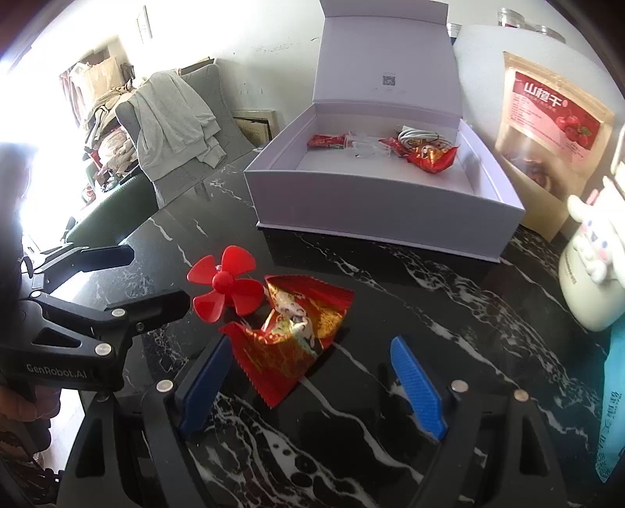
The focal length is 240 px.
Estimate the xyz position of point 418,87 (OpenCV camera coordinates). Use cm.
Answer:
(15.7, -26.7, 24.9)

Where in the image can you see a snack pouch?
(554,129)

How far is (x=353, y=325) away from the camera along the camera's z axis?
153 millimetres

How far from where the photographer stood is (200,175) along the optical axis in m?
0.785

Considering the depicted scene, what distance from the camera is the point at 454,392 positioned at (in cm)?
6.4

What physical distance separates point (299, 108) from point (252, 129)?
283 mm

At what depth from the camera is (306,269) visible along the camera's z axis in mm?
184

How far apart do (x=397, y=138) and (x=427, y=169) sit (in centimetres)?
6.1

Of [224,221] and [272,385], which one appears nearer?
[272,385]

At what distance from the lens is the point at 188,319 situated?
167mm

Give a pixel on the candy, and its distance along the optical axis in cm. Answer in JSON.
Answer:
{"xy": [291, 334], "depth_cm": 12.4}

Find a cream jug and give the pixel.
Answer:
(586, 274)

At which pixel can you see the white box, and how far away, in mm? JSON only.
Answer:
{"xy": [375, 203], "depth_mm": 165}

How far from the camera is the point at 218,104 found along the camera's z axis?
747mm

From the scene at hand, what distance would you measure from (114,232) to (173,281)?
30.42 inches

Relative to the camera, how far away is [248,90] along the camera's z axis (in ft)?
2.548

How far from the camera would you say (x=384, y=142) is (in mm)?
286

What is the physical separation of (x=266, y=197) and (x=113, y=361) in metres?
0.162

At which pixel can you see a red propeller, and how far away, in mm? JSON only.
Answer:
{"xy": [224, 283], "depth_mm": 148}

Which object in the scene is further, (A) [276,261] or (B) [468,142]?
(B) [468,142]

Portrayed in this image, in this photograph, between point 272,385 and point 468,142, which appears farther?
point 468,142

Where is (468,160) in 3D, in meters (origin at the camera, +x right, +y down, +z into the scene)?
(0.199, -0.139, 0.232)
